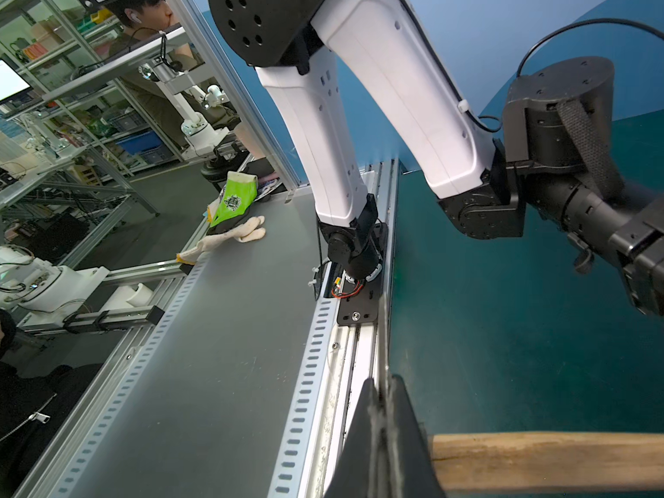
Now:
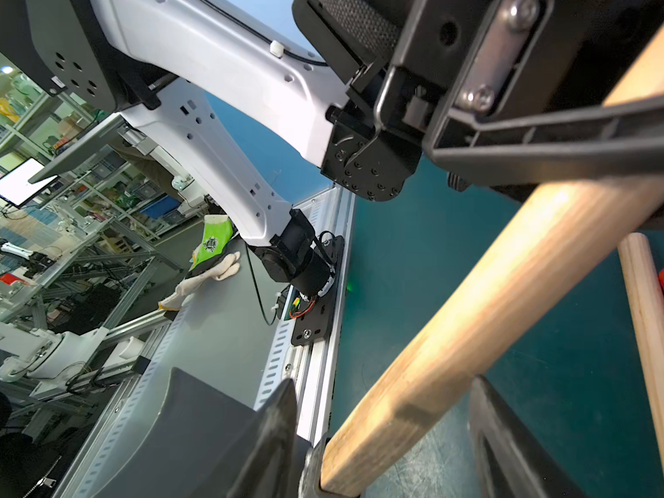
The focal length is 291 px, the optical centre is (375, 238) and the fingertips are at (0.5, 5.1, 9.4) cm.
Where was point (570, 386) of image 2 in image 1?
[636, 411]
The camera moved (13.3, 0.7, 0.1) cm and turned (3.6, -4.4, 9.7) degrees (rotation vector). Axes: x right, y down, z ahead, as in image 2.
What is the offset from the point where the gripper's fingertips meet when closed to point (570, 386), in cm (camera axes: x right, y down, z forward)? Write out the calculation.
Same point in image 1: (636, 411)
Lens distortion: small
Without the rotation = (636, 411) rotated by (-3.6, 4.4, -9.7) degrees = (722, 397)
Disparity in x = 722 − 570 = 152 px
Pixels from centre = 722 − 375 = 347 px
Depth = (focal length × move right − pixels from centre × move ahead) / disparity = (291 × 13.3 − 347 × 0.1) / 152 = (3870.3 − 34.7) / 152 = 3835.6 / 152 = 25.2 cm
Right of the camera ≈ 16.8 cm
Down from the camera ≈ 12.0 cm
Offset = (right, down, depth) − fingertips = (16.8, 12.0, 25.2) − (0.5, 5.1, 9.4) = (16.3, 6.9, 15.8) cm
Between the fingers? no
